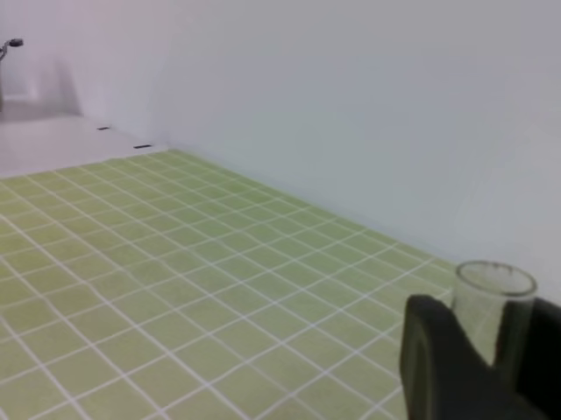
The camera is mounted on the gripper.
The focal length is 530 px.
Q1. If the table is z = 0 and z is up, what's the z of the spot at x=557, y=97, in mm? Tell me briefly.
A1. It's 192 mm up.

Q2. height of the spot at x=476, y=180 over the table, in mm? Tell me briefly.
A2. Its height is 94 mm.

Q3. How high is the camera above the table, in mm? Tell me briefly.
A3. The camera is at 257 mm.

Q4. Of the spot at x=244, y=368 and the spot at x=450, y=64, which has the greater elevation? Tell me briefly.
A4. It's the spot at x=450, y=64.

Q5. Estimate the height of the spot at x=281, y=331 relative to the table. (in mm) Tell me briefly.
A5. It's 0 mm up.

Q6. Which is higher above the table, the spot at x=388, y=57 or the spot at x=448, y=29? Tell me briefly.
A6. It's the spot at x=448, y=29.

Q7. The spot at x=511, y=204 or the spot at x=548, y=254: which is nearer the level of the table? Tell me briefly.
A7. The spot at x=548, y=254 is lower.

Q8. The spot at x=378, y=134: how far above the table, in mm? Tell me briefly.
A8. Its height is 116 mm.

